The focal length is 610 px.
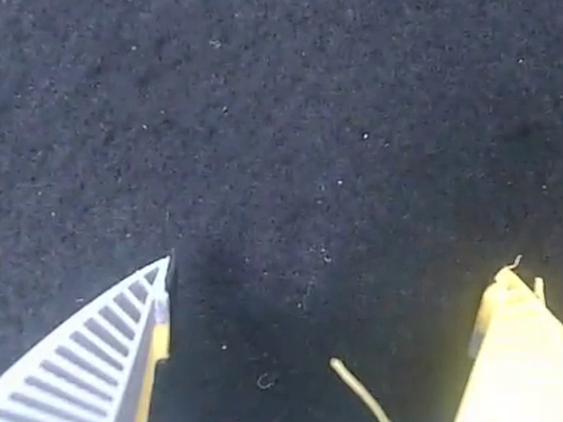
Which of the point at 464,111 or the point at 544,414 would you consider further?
the point at 464,111

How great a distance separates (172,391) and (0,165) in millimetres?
65

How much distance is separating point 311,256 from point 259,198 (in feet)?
0.062

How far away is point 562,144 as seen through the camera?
0.161m

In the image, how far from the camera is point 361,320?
150 mm

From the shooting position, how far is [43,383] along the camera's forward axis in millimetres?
92

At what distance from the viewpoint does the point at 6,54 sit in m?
0.136

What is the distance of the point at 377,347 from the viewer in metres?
0.150

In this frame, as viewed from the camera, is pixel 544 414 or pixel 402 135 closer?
pixel 544 414

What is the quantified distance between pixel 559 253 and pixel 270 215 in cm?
7.4

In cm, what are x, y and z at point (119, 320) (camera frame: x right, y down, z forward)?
(-2.9, 1.9, 10.7)

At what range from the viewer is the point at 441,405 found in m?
0.152

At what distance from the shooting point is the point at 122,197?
0.140 metres

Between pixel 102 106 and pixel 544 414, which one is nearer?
pixel 544 414

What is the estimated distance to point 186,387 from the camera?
142 mm

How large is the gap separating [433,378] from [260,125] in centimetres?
7.4

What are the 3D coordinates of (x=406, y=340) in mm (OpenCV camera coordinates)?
(30, 32, 151)

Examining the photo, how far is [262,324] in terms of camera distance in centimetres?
14.5

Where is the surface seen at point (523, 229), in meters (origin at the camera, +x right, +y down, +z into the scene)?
(0.061, 0.005, 0.158)

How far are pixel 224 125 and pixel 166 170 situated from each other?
1.8 cm
